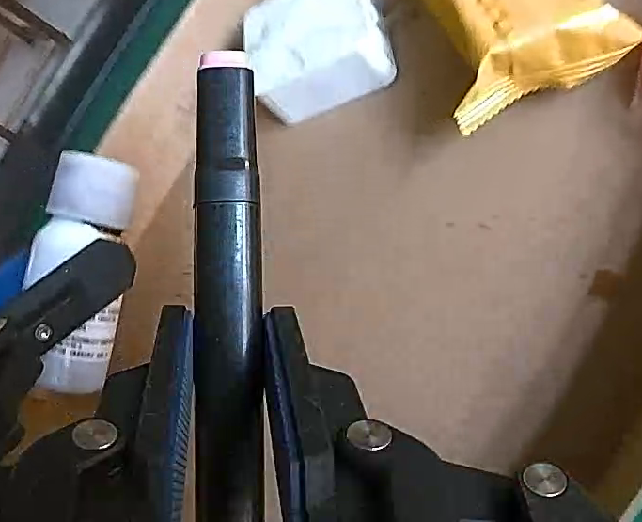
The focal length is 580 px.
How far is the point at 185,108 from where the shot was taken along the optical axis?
21.5 centimetres

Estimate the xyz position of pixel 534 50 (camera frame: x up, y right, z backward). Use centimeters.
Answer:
(5.2, 5.7, -13.7)

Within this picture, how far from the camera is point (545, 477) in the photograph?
78 mm

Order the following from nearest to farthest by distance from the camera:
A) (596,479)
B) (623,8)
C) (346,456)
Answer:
(346,456) < (596,479) < (623,8)

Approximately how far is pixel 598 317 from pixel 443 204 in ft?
0.183

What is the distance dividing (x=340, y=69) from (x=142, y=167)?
0.086 meters

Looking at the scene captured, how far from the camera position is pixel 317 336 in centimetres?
17.3

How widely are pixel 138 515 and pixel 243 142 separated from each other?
8.1 cm

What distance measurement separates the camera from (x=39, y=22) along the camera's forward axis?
1655 millimetres

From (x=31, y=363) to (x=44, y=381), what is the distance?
0.094 ft

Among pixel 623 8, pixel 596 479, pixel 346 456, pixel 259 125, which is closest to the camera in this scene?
pixel 346 456

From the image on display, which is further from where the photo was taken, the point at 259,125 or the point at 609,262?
the point at 259,125

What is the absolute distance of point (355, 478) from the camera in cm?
8.2

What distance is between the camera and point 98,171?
0.556 ft

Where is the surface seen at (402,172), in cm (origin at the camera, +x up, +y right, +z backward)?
(2.6, 2.5, -17.4)

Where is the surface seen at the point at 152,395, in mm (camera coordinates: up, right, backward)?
(-23, -27, -91)

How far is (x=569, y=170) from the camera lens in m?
0.151

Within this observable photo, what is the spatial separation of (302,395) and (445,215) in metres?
0.088

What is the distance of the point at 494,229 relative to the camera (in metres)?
0.157

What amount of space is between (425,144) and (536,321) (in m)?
0.063

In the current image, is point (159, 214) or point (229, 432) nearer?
point (229, 432)

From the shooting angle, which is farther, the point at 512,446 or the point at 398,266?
the point at 398,266

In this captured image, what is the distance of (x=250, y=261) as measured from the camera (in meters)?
0.118
